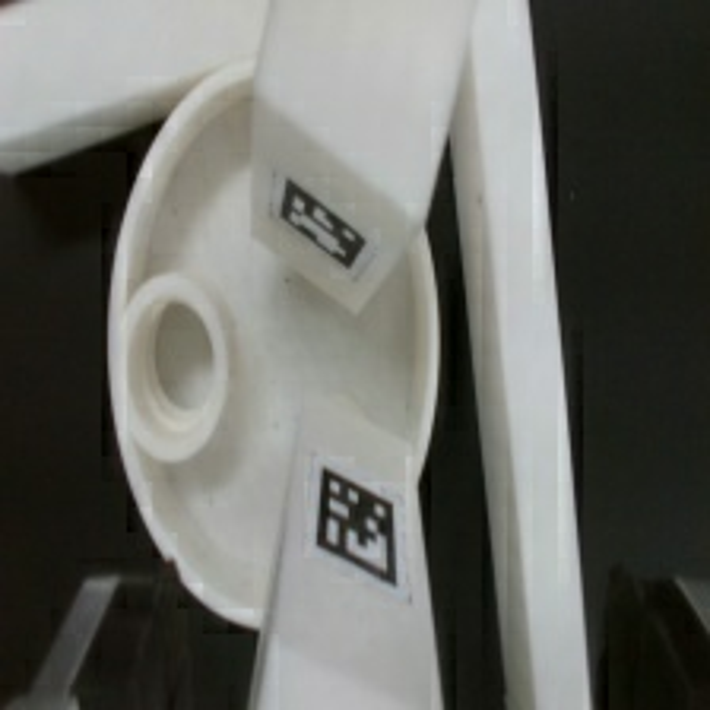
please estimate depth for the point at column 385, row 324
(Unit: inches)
7.1 in
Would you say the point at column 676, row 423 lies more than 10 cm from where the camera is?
yes
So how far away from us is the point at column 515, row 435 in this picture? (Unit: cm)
16.8 cm
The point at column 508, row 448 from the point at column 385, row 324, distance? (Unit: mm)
49 mm
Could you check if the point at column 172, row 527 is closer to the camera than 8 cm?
no
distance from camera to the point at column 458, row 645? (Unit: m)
0.203 m
